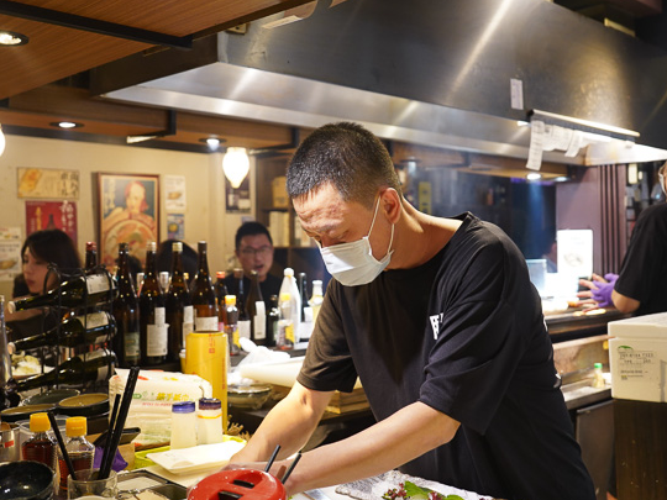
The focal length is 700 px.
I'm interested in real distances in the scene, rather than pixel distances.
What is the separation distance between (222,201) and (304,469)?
19.4 feet

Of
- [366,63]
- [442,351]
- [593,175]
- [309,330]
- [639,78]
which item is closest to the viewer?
[442,351]

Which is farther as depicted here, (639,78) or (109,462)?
(639,78)

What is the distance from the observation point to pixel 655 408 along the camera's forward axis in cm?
190

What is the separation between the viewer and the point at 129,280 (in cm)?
316

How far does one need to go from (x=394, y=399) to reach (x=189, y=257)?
340 centimetres

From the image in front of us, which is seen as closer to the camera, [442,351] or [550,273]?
[442,351]

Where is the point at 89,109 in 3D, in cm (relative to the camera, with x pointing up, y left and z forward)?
(61, 105, 304)

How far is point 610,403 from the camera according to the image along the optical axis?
3.80 metres

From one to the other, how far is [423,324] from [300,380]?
0.42 metres

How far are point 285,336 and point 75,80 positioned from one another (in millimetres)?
1606

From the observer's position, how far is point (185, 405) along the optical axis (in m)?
1.92

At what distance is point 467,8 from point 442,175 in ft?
5.28

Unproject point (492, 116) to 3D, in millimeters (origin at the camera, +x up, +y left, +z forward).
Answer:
(701, -834, 3698)

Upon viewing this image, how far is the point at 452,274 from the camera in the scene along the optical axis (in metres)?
1.78

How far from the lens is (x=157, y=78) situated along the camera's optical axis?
2544 millimetres

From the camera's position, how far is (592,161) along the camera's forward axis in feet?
18.3

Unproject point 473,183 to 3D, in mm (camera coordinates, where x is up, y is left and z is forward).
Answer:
(518, -1088, 5466)

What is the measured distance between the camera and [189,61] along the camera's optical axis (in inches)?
97.7

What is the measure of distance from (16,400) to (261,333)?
172 centimetres

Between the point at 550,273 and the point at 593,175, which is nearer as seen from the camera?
the point at 550,273

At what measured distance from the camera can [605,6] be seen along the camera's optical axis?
5.13 meters

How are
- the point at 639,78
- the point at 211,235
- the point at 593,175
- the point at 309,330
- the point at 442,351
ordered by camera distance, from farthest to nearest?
the point at 211,235 → the point at 593,175 → the point at 639,78 → the point at 309,330 → the point at 442,351
